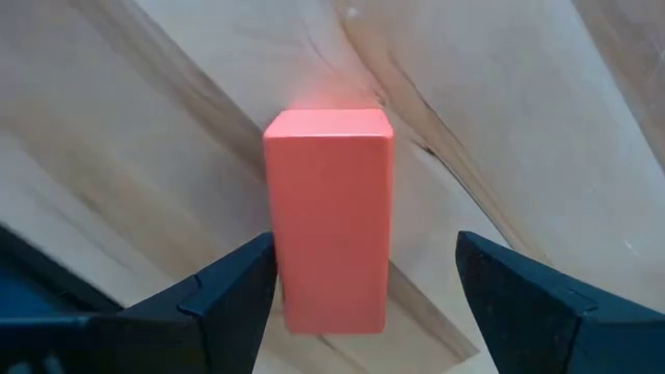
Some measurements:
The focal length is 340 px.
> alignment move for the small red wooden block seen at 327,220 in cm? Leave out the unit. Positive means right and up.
-1.3, 1.9
